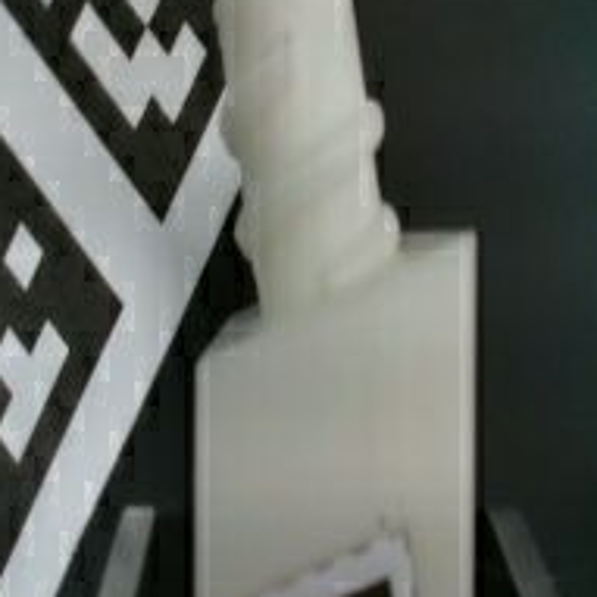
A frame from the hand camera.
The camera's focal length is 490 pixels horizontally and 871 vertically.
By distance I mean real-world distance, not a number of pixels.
How much is the distance from the point at (514, 98) to the point at (167, 223)? 3.3 inches
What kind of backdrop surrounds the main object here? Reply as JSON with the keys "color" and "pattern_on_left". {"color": "dark, nearly black", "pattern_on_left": "black and white geometric shapes"}
What's the distance to the point at (182, 17) from the camera position? 4.4 inches
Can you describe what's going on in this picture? A pale, off-white part with a block-like body and a screw-like ridged shaft fills the middle of the view. Part of a black and white patterned marker shows at the bottom of the block, and a larger black and white pattern lies to the left. The rest of the background is dark, and the image is rather blurry.
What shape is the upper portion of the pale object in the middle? It is a roughly cylindrical shaft with a spiral ridge winding around it like a screw.
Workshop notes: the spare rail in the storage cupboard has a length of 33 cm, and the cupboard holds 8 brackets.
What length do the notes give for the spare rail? 33 cm
what is distance between the point at (473, 148) and the point at (170, 170) 2.8 inches
